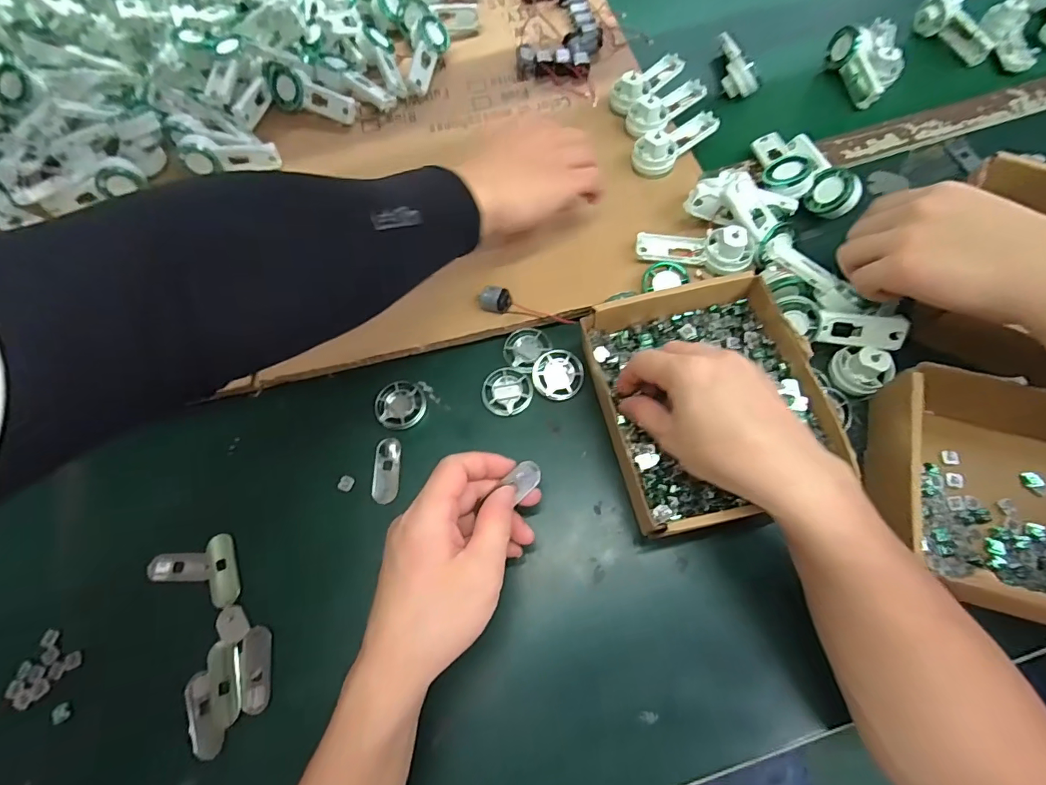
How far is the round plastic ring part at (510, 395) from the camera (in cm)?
38.6
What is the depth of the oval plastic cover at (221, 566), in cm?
34.5
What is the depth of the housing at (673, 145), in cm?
45.0
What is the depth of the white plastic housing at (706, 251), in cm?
39.1
